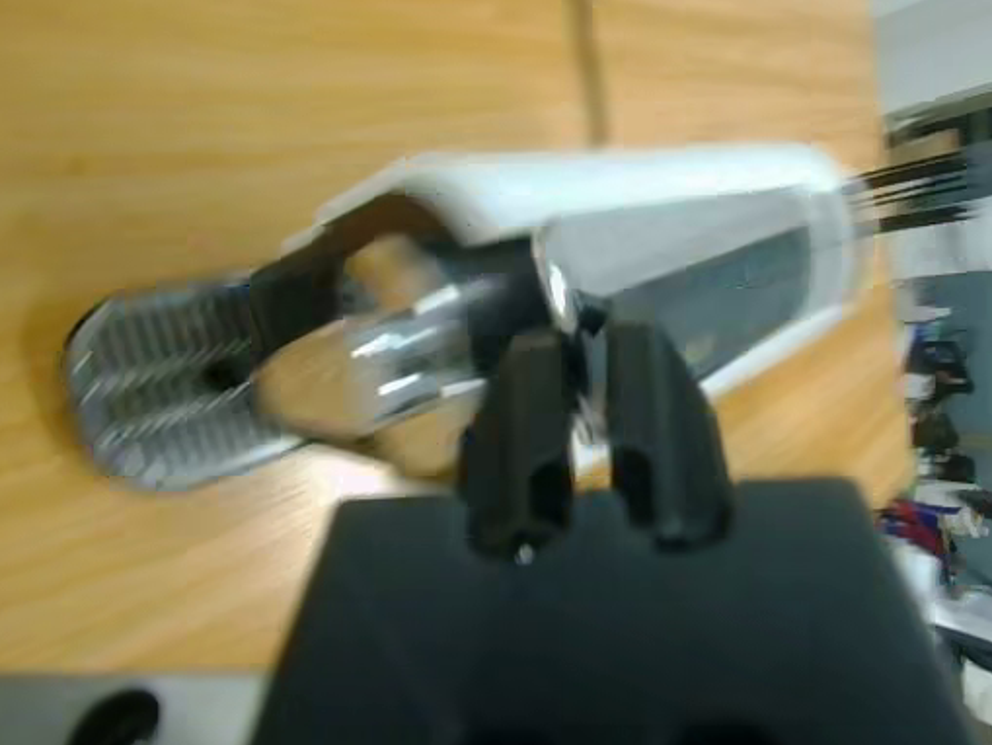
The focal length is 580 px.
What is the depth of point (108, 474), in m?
0.23
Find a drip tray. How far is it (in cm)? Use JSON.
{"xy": [160, 359], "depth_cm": 24.0}
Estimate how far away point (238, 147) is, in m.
0.28
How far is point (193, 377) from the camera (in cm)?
24.9
